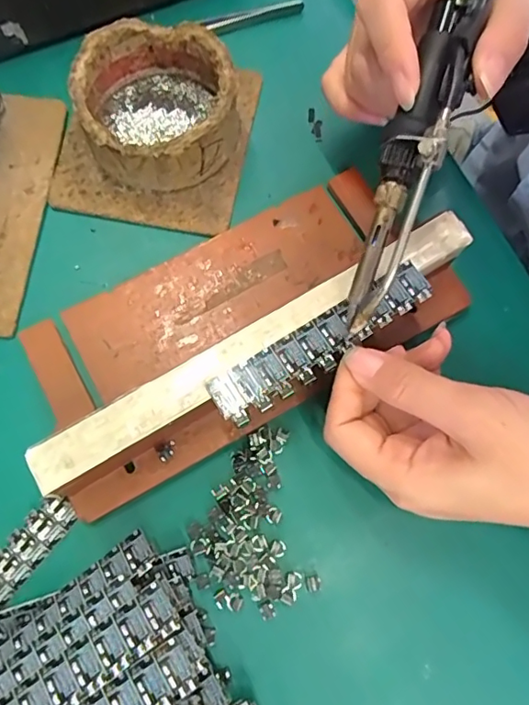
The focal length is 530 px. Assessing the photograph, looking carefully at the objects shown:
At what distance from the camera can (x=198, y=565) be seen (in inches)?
9.49

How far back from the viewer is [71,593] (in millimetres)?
224

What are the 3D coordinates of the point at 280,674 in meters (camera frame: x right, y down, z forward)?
(0.007, 0.139, 0.231)

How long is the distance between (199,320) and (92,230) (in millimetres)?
82

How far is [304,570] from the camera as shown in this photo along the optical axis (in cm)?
24.2

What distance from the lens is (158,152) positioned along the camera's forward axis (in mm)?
261

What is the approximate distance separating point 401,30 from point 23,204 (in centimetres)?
20.8

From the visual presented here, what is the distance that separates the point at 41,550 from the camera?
0.802ft

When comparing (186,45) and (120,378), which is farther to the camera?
(186,45)

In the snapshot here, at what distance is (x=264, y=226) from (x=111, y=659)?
0.212 metres

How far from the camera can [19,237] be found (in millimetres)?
286

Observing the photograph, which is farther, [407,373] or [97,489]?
[97,489]

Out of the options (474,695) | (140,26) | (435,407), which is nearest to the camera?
(435,407)

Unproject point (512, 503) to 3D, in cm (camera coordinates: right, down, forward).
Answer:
(9.1, 5.5, 19.5)

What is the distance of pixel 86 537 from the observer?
0.809ft

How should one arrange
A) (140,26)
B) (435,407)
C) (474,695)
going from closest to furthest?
(435,407), (474,695), (140,26)

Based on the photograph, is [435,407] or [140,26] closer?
[435,407]

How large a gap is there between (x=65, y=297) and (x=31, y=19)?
16.9 centimetres

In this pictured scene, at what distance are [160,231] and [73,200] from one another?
52mm

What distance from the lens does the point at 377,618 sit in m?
0.238

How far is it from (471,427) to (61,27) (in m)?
0.320

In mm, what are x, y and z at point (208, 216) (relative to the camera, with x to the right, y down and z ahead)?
(-31, -74, 291)

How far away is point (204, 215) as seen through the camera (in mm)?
291
